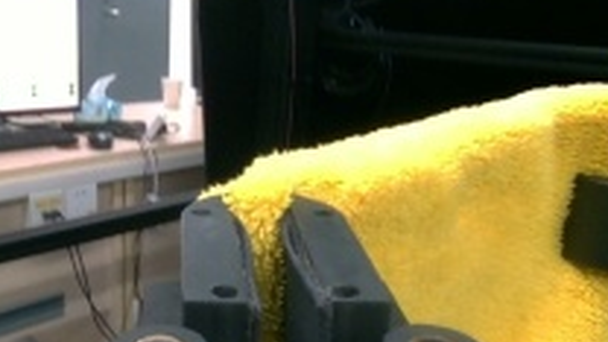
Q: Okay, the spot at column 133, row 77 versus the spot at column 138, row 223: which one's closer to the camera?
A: the spot at column 138, row 223
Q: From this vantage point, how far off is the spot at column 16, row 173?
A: roughly 1.28 m
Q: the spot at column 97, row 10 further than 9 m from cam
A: no
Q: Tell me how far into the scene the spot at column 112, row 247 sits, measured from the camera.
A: roughly 1.52 m
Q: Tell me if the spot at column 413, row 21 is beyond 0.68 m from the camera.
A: yes
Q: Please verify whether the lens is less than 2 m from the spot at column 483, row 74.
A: yes
